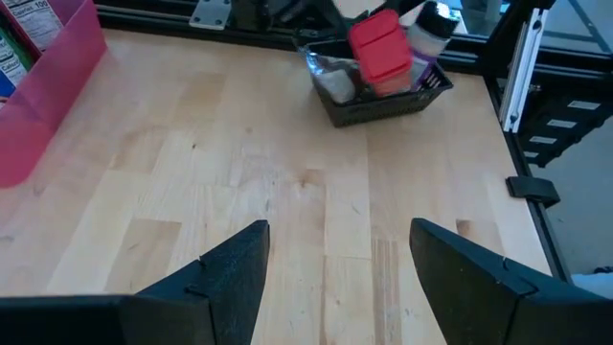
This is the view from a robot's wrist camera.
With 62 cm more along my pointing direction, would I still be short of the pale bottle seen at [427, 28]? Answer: no
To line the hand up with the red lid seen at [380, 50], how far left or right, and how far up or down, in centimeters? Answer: 5.7 cm to the right, then 6.7 cm up
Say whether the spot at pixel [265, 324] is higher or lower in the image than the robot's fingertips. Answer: lower
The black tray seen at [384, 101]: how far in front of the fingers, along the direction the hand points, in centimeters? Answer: 26.4 cm
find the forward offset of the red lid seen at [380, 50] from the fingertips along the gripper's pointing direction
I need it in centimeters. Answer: 22.3 cm
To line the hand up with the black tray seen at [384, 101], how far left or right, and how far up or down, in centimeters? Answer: 7.5 cm to the right, then 1.5 cm up
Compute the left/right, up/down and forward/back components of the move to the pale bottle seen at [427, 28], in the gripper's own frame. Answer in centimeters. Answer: 11.1 cm to the right, then 9.0 cm up, then 25.6 cm forward
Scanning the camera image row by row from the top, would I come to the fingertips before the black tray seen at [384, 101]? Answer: no
